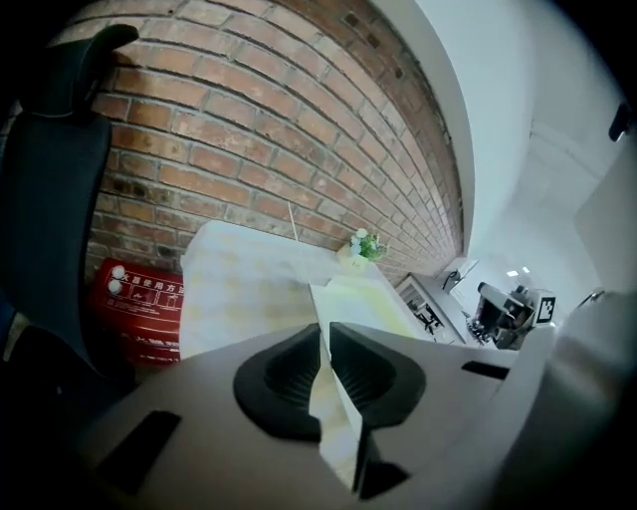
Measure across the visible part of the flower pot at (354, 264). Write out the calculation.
Real size ≈ 13.0 cm
Edges: (338, 250), (363, 270)
Size in the image = sqrt((363 - 338)^2 + (270 - 250)^2) = 32 px
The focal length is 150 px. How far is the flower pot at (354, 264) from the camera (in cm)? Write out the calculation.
Distance = focal length * real size / size in the image = 150 * 13.0 / 32 = 60.9 cm
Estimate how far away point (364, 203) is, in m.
0.521
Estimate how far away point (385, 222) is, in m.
0.645
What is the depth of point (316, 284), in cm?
40.7
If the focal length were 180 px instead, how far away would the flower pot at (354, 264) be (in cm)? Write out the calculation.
Distance = focal length * real size / size in the image = 180 * 13.0 / 32 = 73.1 cm
